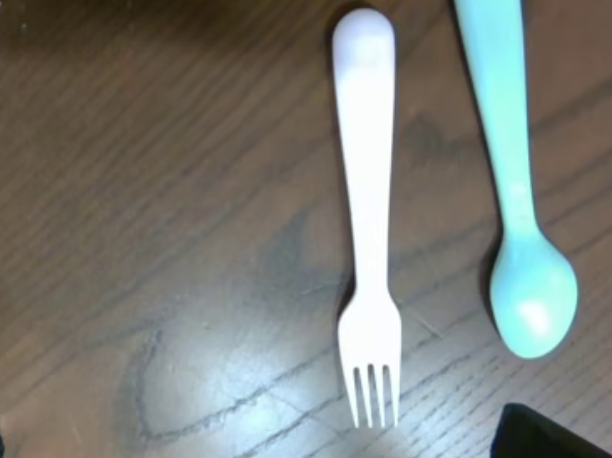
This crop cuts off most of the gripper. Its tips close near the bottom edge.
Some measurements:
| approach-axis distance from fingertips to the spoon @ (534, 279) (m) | 0.111 |
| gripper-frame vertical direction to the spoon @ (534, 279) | down |
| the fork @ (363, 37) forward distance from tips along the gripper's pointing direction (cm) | 13.0 |
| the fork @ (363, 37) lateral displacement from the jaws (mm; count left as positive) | -43 |
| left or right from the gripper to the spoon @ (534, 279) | right |
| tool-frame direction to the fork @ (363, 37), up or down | up |
